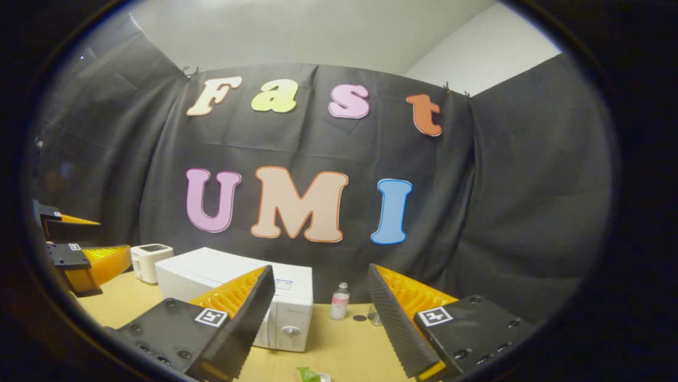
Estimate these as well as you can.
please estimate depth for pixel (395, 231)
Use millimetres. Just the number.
800

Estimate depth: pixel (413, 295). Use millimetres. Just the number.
99

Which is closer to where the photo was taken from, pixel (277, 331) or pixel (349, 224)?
pixel (277, 331)

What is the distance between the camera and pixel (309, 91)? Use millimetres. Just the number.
819

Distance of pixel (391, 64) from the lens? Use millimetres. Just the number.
1733

